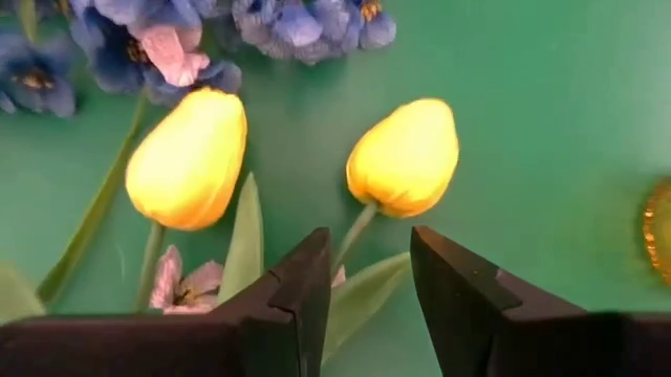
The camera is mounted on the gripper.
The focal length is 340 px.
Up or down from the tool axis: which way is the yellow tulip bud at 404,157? Up
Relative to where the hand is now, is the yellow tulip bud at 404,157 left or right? Right
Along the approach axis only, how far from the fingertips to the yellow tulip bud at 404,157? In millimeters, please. 20 millimeters
